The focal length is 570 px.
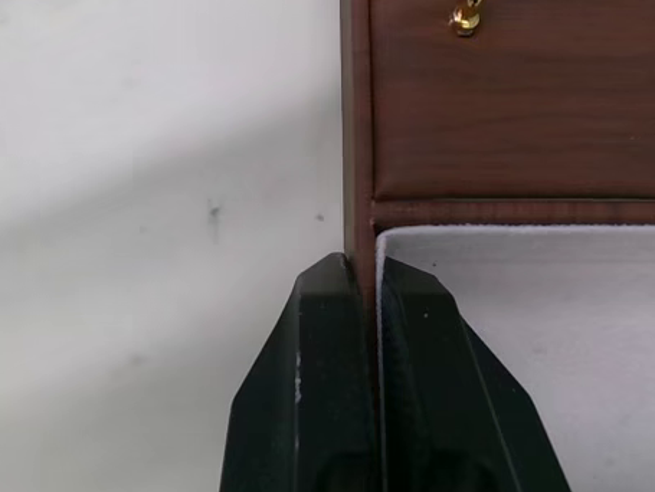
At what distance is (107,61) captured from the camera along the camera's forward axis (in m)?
0.12

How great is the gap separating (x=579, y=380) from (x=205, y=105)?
8.7 centimetres

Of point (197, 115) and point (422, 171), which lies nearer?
point (422, 171)

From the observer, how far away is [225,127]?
0.11m

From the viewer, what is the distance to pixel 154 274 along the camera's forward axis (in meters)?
0.11

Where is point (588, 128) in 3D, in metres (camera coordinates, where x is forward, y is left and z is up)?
(0.094, -0.044, 0.020)

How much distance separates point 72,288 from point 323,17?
7.4 cm

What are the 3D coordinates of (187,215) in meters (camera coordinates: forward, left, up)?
(0.109, 0.027, 0.006)

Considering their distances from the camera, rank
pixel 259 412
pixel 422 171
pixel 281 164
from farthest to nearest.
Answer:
pixel 281 164 → pixel 422 171 → pixel 259 412

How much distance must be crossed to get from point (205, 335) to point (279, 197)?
1.16 inches

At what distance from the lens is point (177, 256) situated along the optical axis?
4.20 inches

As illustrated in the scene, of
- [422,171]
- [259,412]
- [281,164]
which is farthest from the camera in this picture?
[281,164]

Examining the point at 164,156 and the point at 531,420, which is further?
the point at 164,156

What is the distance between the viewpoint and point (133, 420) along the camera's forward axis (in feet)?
0.32

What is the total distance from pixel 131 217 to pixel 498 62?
0.240 ft

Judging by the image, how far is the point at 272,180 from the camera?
0.11 meters

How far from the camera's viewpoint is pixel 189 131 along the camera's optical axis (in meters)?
0.11

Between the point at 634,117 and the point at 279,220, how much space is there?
0.213 ft

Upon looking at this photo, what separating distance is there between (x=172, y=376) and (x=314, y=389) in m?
0.04

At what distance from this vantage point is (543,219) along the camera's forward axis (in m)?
0.09

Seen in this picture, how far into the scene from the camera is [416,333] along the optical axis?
0.238 feet

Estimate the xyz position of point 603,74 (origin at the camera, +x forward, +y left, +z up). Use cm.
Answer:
(9.7, -4.8, 3.0)
